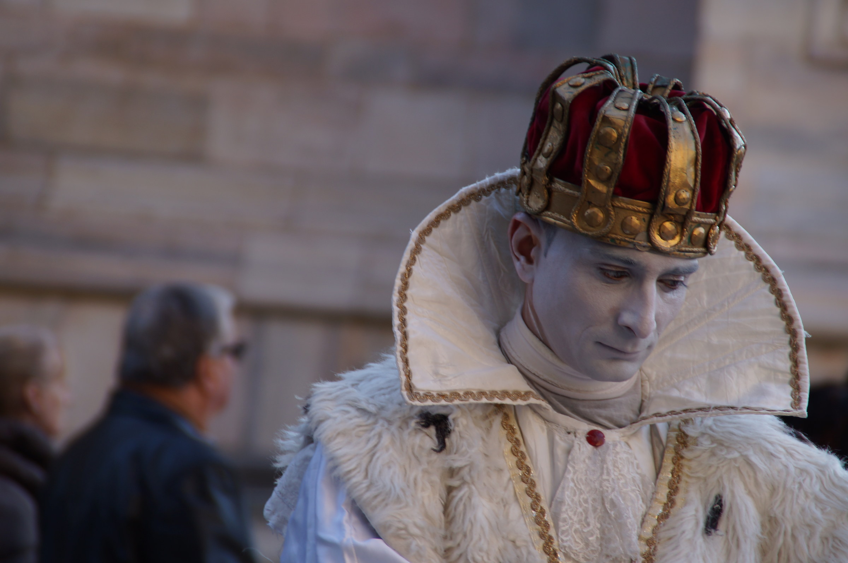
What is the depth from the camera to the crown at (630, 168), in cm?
658.0
